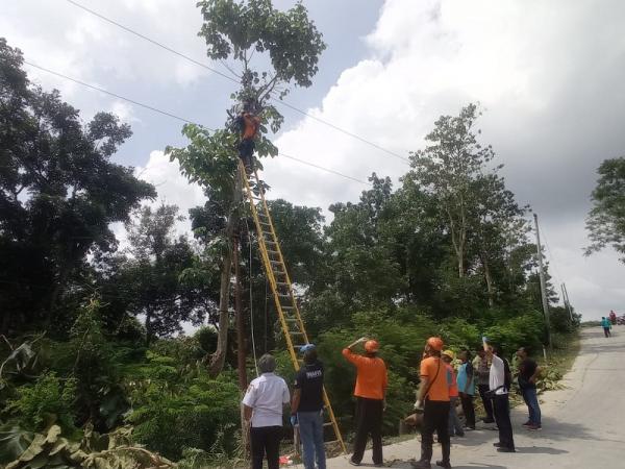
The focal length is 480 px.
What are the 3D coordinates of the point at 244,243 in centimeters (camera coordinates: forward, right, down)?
(1432, -205, 27)

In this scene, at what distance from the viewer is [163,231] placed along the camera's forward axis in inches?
1001

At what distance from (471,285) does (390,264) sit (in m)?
5.46

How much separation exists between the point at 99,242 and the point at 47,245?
203 cm

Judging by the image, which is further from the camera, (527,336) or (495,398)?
(527,336)

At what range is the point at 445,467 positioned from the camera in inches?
241

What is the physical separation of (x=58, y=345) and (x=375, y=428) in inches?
369

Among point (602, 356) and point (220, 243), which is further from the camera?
point (602, 356)

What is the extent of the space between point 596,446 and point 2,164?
67.1 ft

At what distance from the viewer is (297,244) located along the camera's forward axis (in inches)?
778

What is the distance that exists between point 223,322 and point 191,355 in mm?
5329

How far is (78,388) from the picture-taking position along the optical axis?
1097cm

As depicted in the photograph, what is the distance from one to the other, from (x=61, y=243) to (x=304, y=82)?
544 inches

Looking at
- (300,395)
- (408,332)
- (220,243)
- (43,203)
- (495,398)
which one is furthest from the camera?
(43,203)

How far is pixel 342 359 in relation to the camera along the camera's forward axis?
1002 centimetres

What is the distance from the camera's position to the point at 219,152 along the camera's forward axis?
1024 cm

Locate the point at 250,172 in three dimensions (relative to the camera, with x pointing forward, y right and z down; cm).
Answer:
(1043, -136, -136)

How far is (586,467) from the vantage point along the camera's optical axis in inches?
244

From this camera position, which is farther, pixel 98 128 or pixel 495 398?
pixel 98 128

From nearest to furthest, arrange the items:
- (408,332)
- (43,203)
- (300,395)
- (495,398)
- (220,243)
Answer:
(300,395)
(495,398)
(220,243)
(408,332)
(43,203)

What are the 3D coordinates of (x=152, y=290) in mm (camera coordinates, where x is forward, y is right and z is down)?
(23172, -7789, 2715)

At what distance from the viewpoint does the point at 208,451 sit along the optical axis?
852 centimetres

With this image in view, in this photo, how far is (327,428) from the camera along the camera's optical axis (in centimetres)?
959
